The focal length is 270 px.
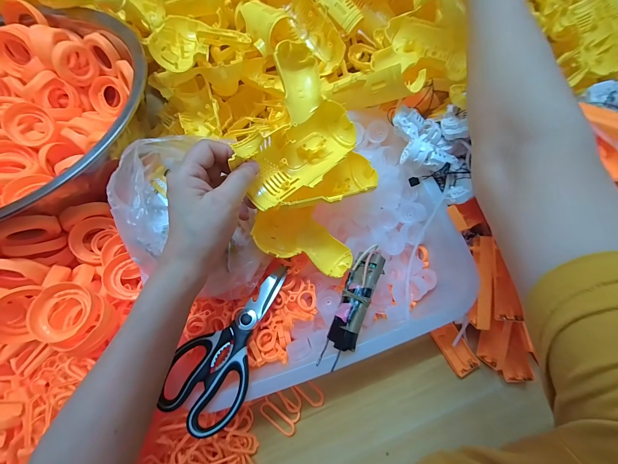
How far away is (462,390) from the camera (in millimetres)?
356

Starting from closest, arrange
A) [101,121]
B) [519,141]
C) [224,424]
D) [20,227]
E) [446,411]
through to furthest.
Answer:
1. [519,141]
2. [224,424]
3. [20,227]
4. [446,411]
5. [101,121]

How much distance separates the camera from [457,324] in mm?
365

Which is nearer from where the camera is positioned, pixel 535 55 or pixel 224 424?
pixel 535 55

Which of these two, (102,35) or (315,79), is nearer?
(315,79)

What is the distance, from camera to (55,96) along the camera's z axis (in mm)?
420

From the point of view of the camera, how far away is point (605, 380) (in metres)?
0.141

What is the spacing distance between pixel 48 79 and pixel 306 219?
44.7 cm

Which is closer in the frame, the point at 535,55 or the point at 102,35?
the point at 535,55

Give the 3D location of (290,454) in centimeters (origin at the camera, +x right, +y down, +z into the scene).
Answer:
(-2.4, 28.6, 34.6)

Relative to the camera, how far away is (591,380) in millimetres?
146

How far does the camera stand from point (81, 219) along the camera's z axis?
33.1 centimetres

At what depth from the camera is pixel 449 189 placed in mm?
324

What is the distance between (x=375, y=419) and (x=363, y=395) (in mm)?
32

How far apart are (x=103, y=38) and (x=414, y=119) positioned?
47.0cm

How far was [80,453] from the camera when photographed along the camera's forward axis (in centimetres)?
18.8

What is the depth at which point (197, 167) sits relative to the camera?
23.2 centimetres

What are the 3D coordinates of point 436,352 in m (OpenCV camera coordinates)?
(0.178, 0.168, 0.376)

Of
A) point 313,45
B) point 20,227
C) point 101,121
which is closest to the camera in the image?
point 20,227

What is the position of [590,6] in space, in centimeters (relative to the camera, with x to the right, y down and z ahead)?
(44.9, -36.0, 43.0)

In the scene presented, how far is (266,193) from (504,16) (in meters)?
0.263

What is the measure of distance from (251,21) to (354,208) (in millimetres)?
340

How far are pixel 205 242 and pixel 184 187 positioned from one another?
49 millimetres
